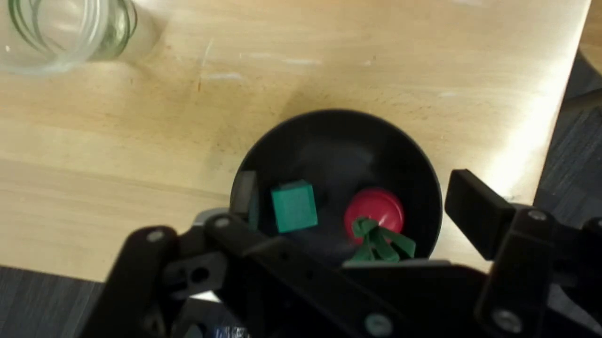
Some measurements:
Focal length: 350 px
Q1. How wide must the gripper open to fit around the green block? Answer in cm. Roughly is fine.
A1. It's about 4 centimetres across.

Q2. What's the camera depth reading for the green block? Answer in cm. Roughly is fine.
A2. It's 32 centimetres away.

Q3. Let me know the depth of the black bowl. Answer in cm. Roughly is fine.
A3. Close to 33 centimetres.

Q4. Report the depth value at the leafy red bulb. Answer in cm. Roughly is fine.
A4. 30 centimetres from the camera.

